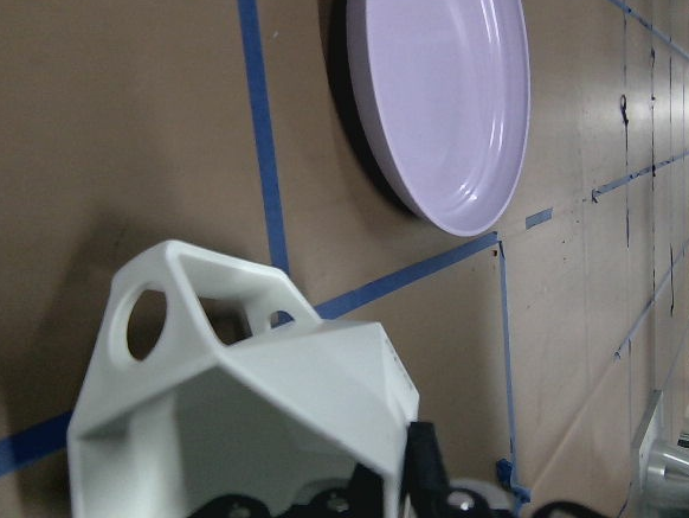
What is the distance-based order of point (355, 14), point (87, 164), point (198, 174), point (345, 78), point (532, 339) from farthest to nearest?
point (532, 339), point (345, 78), point (355, 14), point (198, 174), point (87, 164)

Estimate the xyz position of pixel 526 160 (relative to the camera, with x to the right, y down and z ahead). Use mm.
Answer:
(155, -84, 461)

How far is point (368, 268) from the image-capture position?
28.4 cm

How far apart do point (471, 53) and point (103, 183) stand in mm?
271

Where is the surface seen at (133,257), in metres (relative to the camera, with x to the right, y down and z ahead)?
(-0.068, 0.000, 0.180)

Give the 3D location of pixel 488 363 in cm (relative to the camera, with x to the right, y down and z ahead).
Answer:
(10.8, 7.9, 41.1)

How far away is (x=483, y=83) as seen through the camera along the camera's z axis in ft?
1.225

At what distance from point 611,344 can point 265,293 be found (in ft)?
2.189

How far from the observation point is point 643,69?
2.900ft

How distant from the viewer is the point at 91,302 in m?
0.169

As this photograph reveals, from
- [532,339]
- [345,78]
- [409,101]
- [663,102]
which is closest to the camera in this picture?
[345,78]

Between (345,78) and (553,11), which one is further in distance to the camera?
(553,11)

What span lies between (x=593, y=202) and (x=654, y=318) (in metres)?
0.518

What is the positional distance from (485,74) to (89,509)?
13.42 inches

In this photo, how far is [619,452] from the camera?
812 mm

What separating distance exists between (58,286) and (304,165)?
0.377 ft

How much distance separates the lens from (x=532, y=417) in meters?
0.490

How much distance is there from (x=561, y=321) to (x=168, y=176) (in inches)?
18.56

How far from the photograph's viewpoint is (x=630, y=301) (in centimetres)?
84.2

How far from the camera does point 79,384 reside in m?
0.167

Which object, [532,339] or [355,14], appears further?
[532,339]

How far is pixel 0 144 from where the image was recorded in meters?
0.148
